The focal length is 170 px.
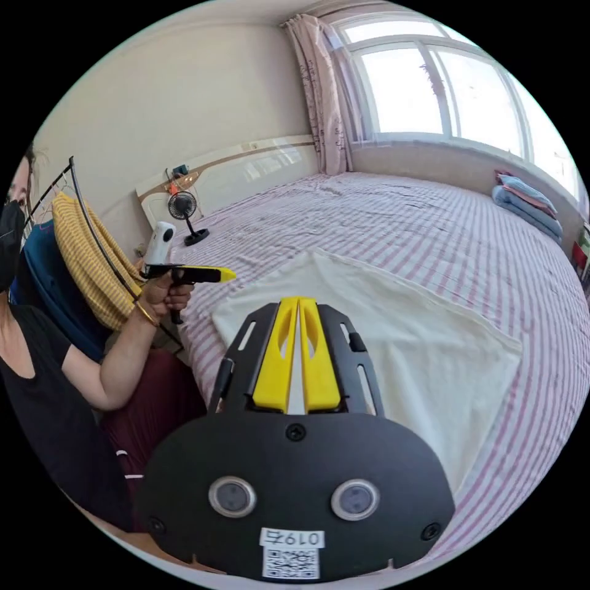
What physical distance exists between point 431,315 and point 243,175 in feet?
6.427

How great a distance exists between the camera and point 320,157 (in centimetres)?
182.0

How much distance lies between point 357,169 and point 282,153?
0.994 m

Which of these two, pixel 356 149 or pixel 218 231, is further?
pixel 356 149

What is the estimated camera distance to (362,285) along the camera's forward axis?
361mm

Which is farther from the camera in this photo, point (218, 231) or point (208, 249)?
point (218, 231)

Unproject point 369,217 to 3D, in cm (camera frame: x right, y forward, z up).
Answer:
(33.1, 70.0, 36.9)

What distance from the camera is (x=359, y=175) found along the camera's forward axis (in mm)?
1608

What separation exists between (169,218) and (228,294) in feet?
4.617

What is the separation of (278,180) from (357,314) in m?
2.014

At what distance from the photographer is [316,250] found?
50.7 cm

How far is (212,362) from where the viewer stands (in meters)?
0.311

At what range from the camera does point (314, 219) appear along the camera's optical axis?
811 mm

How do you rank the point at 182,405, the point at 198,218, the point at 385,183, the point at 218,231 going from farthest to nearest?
1. the point at 198,218
2. the point at 385,183
3. the point at 218,231
4. the point at 182,405

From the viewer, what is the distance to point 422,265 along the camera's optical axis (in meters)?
0.389

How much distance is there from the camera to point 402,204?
75.4cm

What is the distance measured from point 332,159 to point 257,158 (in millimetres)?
955

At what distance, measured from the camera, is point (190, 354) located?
1.198ft

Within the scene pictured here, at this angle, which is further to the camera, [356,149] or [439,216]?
[356,149]

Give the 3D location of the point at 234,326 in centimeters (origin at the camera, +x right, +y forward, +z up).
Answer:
(-13.6, 36.2, -6.0)

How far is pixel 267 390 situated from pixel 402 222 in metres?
0.784

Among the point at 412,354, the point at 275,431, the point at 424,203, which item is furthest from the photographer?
the point at 424,203

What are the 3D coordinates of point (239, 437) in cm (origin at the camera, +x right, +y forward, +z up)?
(-1.8, 4.2, -4.3)
